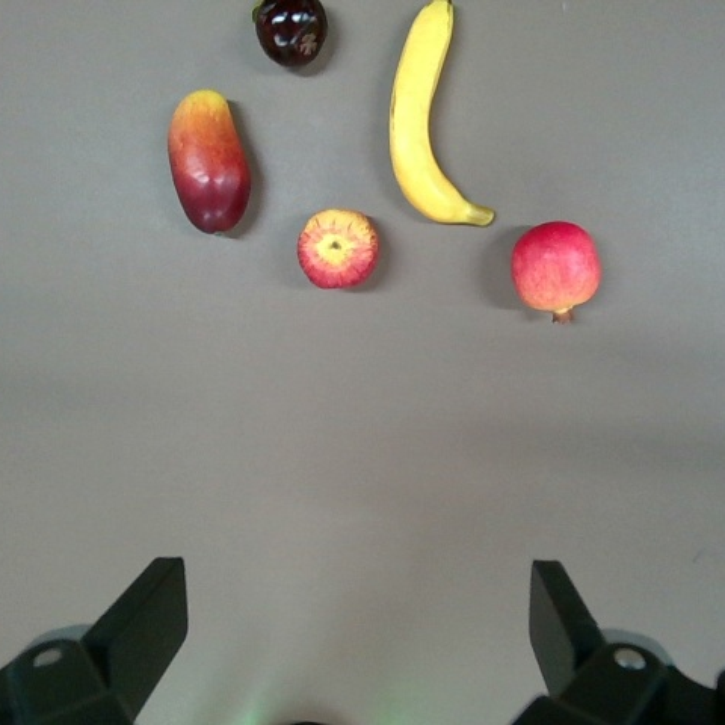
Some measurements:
the apple at 337,248 along-axis offset from the jaw tips (mm): 345
the apple at 337,248 alignment move from the gripper's centerline (mm): left: 39; up: 135
planar TCP move to the banana (mm): right: 39; up: 187
the banana forward offset from the jaw tips along the tool axis (mm): 363
